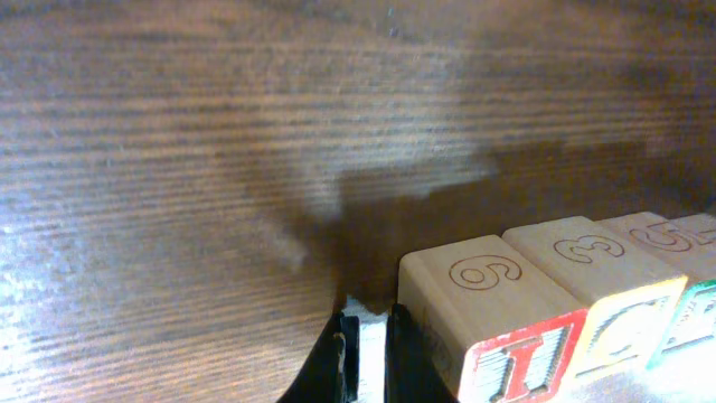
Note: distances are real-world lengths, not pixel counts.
[INFO] est. distance pixel x=445, y=199 to pixel x=290, y=353: 5.6 centimeters
[INFO] est. distance pixel x=564, y=28 to pixel x=514, y=144: 2.7 centimeters
[INFO] est. distance pixel x=587, y=179 to pixel x=88, y=259: 12.2 centimeters
[INFO] pixel x=235, y=377 depth: 9.3 centimeters
